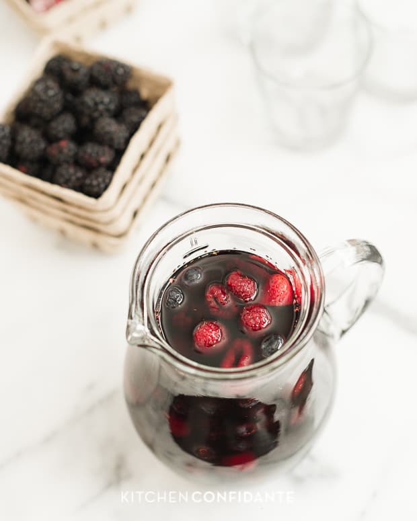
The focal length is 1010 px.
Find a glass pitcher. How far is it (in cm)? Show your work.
Pixel: (257, 391)
Edges: (185, 474), (296, 230)
Span in pixels = √((296 − 185)² + (474 − 230)²) = 268 px
Physical span ≈ 14.9 cm
Depth = focal length × physical span / span in pixels = 1010 × 14.9 / 268 = 56.2 cm
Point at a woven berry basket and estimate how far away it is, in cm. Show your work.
Pixel: (134, 221)
Edges: (62, 234), (173, 158)
Span in pixels = √((173 − 62)² + (234 − 158)²) = 135 px
Physical span ≈ 9.7 cm
Depth = focal length × physical span / span in pixels = 1010 × 9.7 / 135 = 72.6 cm
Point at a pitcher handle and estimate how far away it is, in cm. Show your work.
Pixel: (349, 284)
Edges: (334, 337), (361, 241)
Span in pixels = √((361 − 334)² + (337 − 241)²) = 100 px
Physical span ≈ 5.9 cm
Depth = focal length × physical span / span in pixels = 1010 × 5.9 / 100 = 59.6 cm
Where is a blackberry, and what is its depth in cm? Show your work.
Pixel: (46, 98)
Edges: (43, 118), (48, 76)
Span in pixels = √((48 − 43)² + (118 − 76)²) = 42 px
Physical span ≈ 3.0 cm
Depth = focal length × physical span / span in pixels = 1010 × 3.0 / 42 = 72.1 cm
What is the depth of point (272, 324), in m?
0.552
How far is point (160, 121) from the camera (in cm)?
72.1
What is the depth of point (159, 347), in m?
0.514
